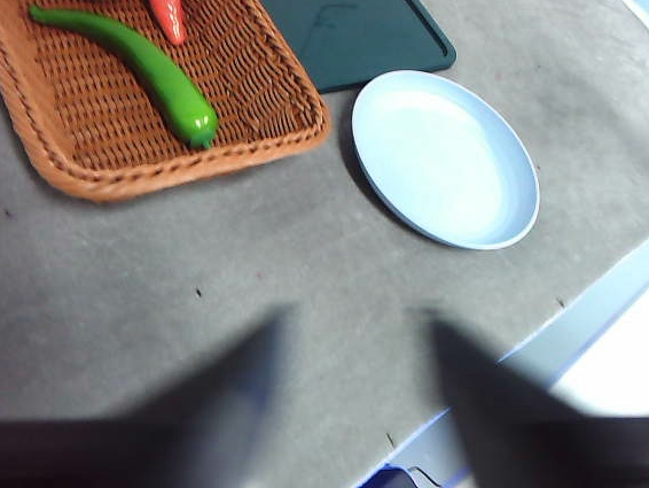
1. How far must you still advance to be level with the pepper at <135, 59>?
27.4 centimetres.
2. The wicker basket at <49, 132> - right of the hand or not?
No.
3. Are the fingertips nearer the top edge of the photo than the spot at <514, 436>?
Yes.
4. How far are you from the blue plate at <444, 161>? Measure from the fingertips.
38.7 centimetres.
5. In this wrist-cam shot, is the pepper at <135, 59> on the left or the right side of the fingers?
Left.
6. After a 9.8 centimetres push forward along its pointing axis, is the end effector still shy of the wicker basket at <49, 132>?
Yes.
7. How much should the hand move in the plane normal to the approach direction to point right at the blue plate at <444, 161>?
Right 8.5 centimetres / down 5.7 centimetres.
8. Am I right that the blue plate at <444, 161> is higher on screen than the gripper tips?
Yes.
